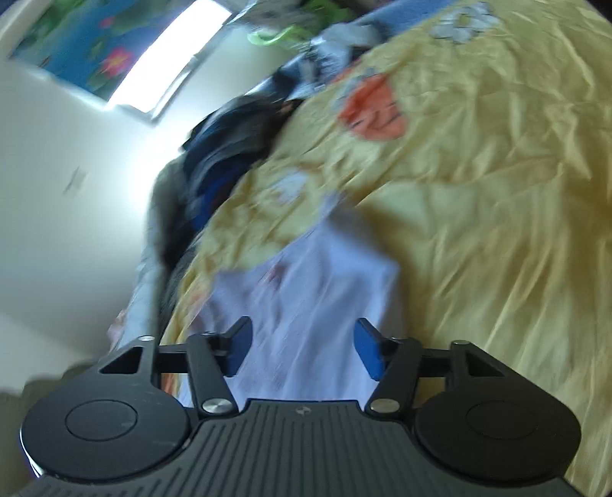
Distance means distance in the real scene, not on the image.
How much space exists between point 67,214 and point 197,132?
1.36 metres

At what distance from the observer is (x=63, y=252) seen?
1420 mm

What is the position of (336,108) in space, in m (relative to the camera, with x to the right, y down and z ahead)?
(0.047, -0.208, 0.362)

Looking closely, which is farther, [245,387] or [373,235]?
[245,387]

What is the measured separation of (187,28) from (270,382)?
7.394 feet

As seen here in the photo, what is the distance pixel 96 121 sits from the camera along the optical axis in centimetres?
133.9

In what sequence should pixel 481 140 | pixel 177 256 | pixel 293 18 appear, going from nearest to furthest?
1. pixel 481 140
2. pixel 177 256
3. pixel 293 18

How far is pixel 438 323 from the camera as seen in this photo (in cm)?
14.9

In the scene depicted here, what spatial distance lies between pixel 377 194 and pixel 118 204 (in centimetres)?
186.7

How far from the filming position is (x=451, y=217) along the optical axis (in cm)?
16.7

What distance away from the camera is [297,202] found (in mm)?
329

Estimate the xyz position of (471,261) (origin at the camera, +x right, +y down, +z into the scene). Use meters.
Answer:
(0.099, 0.003, 0.146)

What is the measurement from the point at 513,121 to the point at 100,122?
205.6 cm

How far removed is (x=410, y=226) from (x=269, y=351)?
16.4 cm

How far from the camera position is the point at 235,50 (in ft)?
5.34

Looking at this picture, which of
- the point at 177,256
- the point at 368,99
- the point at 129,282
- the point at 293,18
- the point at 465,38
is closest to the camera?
the point at 465,38

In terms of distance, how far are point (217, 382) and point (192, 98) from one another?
2041mm

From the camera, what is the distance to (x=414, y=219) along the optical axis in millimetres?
191

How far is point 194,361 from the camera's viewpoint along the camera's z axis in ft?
0.24

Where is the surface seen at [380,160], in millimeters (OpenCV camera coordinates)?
(71, -87, 241)

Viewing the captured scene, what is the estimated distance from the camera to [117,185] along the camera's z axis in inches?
60.35

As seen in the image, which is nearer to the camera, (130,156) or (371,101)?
(371,101)

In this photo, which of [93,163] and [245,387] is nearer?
[245,387]
